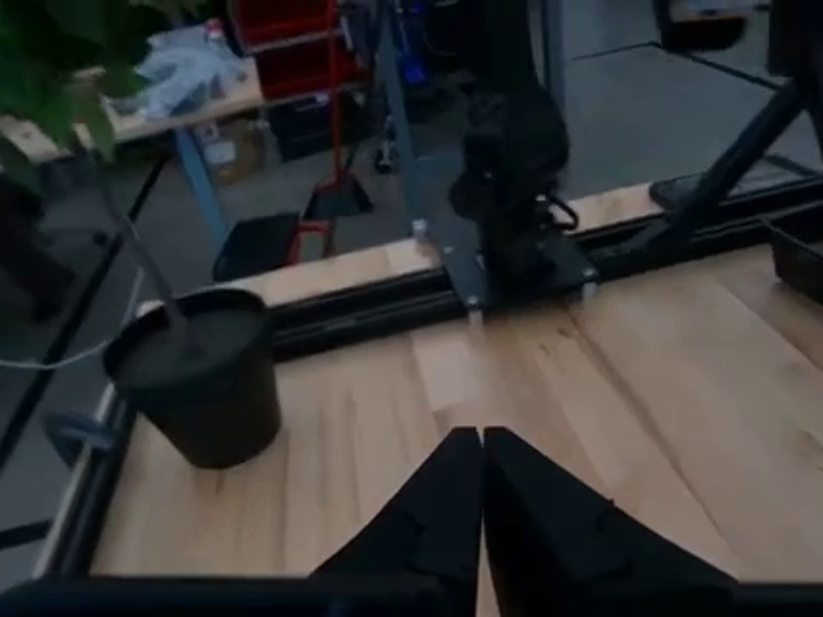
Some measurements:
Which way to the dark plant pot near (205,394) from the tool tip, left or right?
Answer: Left.
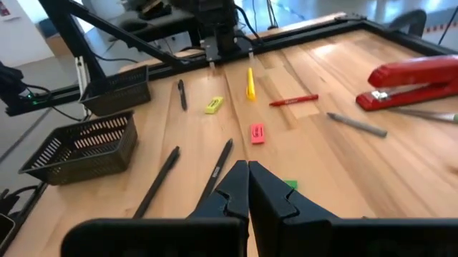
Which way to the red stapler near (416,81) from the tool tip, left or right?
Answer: Right.
